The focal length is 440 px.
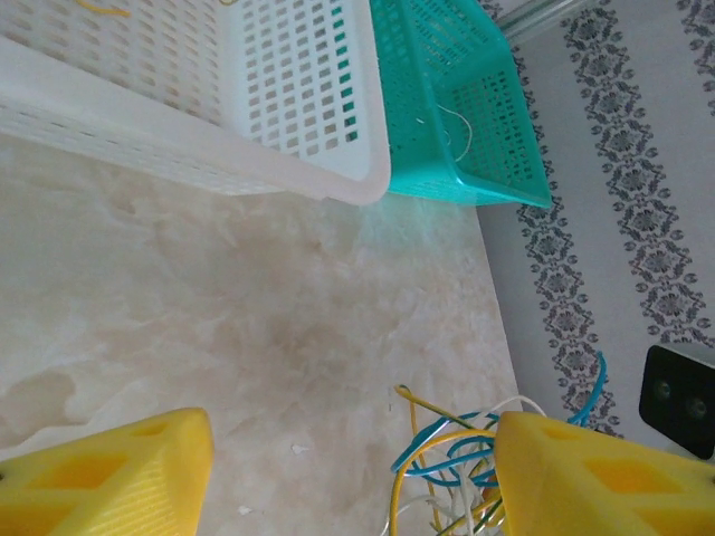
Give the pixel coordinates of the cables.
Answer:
(447, 459)

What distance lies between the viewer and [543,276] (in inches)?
26.97

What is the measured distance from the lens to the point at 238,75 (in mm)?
313

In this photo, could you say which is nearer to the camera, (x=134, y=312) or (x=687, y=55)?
(x=134, y=312)

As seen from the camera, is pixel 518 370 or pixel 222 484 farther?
pixel 518 370

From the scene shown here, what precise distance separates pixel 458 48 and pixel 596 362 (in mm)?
489

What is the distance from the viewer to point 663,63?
59.2 centimetres

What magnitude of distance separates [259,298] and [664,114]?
2.018 feet

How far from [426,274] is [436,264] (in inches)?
1.30

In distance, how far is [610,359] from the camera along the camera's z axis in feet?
2.058

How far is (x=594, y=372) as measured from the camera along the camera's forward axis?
0.639m

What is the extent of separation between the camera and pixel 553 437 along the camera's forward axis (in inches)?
3.12

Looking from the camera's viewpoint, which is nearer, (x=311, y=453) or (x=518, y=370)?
(x=311, y=453)

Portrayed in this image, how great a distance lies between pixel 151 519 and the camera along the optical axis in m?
0.068

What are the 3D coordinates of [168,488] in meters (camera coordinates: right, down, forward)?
(-0.031, 0.037, 0.074)

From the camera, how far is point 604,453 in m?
0.072

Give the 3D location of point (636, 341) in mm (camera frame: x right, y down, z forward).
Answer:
(400, 97, 608)

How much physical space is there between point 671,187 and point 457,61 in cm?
33.9
